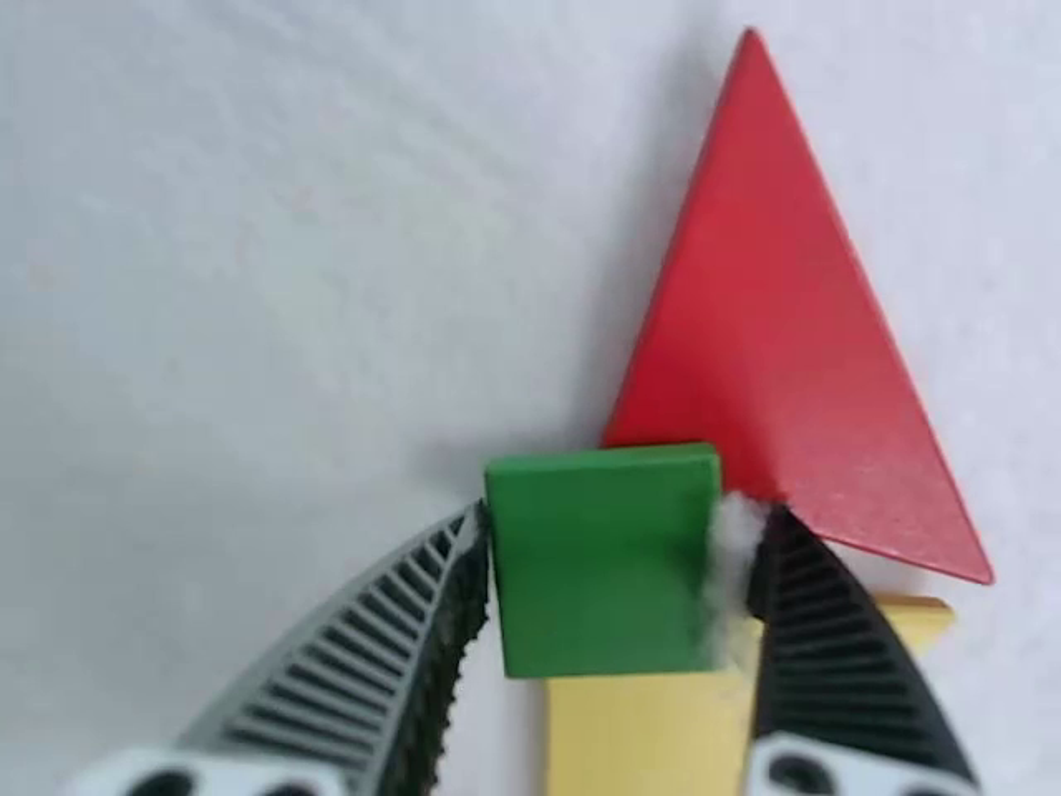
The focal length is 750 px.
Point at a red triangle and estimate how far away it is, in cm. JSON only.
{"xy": [780, 350], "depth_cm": 11.8}
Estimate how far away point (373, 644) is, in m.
0.095
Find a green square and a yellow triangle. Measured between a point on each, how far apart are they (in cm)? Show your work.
Green square: at (602, 561), depth ≈ 12.1 cm
Yellow triangle: at (639, 740), depth ≈ 14.3 cm
Gap across the image ≈ 4.0 cm
Depth gap = 14.3 - 12.1 = 2.2 cm
Distance = √(gap across the image² + depth gap²) = √(4.0² + 2.2²) = 4.6 cm
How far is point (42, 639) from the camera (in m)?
0.145
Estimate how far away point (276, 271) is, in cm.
12.5
